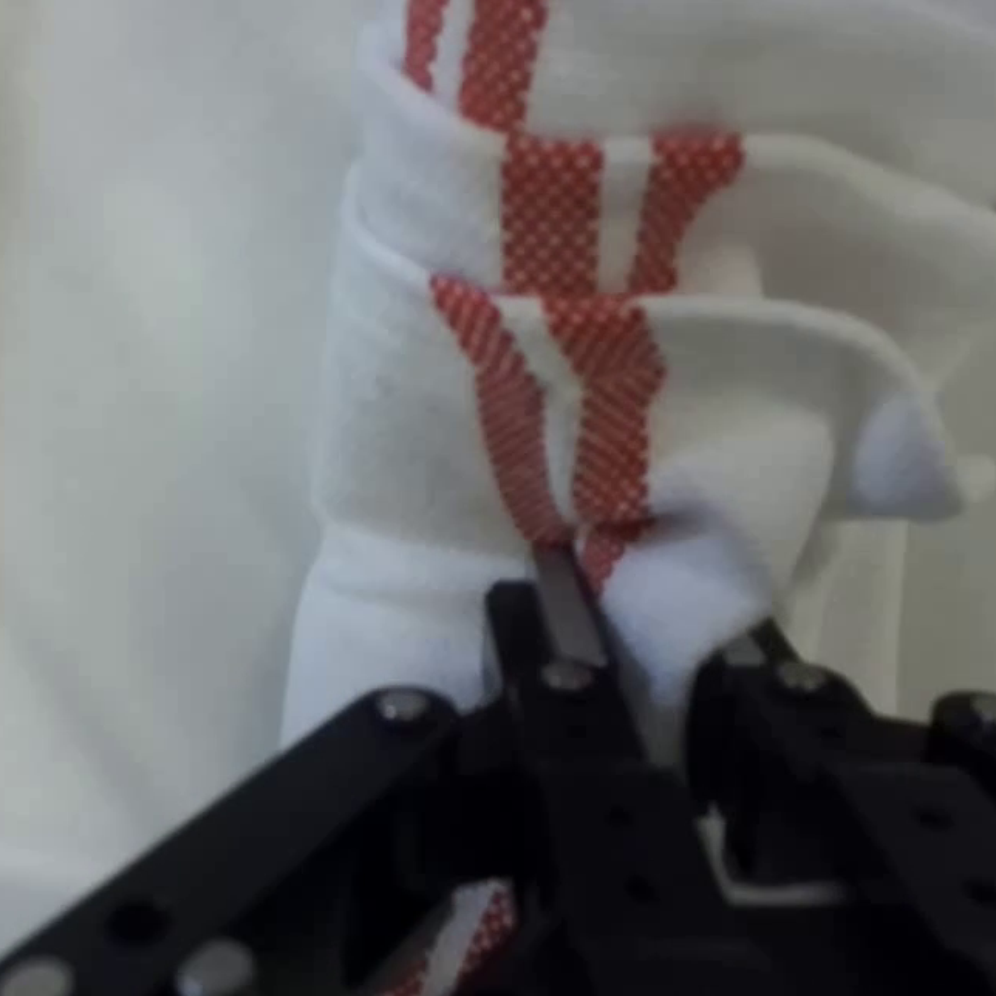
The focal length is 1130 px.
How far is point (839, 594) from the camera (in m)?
0.166
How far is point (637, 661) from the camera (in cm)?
14.2
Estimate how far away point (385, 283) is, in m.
0.140
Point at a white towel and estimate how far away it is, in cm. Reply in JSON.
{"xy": [402, 458], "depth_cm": 15.2}
